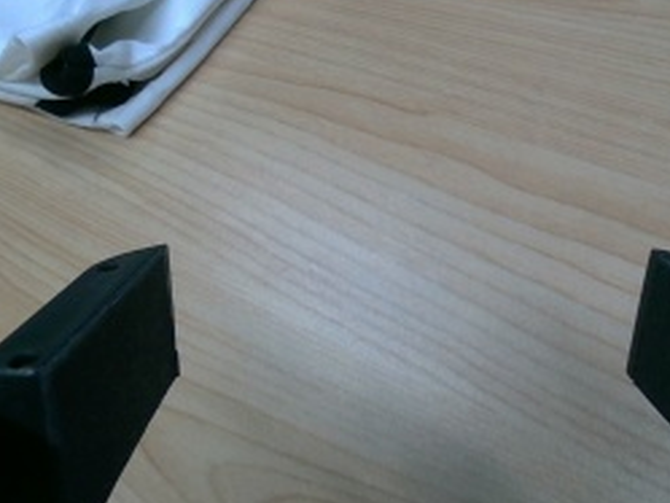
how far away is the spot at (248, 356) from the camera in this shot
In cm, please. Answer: 15 cm
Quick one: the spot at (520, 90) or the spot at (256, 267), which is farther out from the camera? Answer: the spot at (520, 90)
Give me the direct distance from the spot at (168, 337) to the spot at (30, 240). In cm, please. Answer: 11 cm
